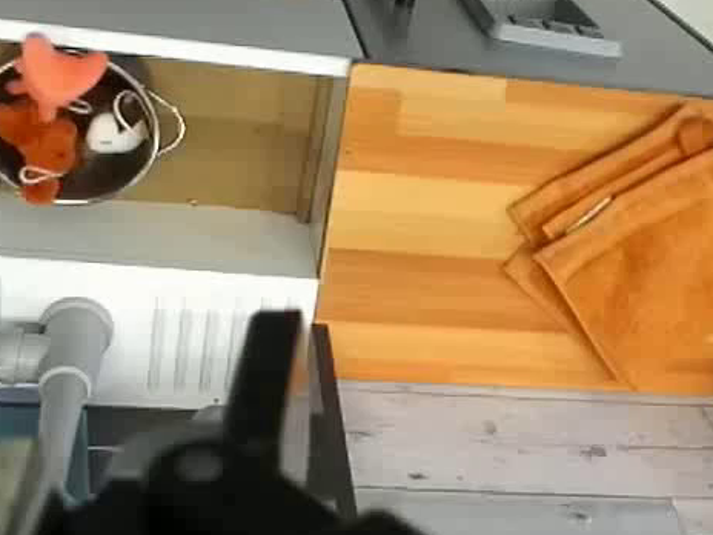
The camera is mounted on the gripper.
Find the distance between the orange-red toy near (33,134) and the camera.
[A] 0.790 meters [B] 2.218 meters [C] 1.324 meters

[A] 0.790 meters

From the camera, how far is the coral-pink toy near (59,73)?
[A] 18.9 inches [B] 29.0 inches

[B] 29.0 inches

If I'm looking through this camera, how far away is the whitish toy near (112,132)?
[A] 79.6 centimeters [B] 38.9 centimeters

[A] 79.6 centimeters

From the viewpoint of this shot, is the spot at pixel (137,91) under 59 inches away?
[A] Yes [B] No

[A] Yes

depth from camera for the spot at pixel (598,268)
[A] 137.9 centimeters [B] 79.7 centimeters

[B] 79.7 centimeters

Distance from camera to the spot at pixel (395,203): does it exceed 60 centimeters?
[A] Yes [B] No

[A] Yes

